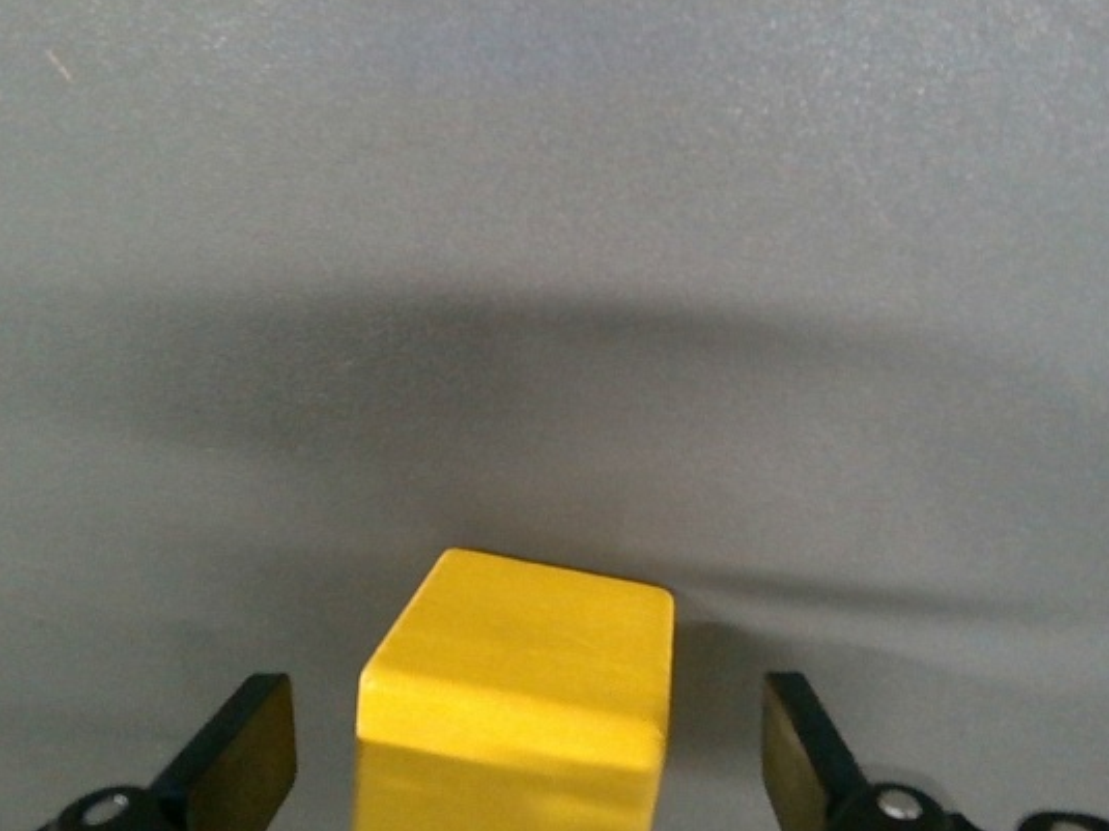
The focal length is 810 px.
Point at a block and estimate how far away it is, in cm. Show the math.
Position in the image: (513, 736)
Edges: (355, 727), (665, 745)
Apparent size = sqrt((665 - 355)^2 + (745 - 727)^2) = 311 px
Physical size: about 4.8 cm
Distance = focal length * physical size / apparent size = 810 * 4.8 / 311 = 12.5 cm
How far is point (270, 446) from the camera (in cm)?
17.0
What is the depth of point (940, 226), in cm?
14.3
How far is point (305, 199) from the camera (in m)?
0.16
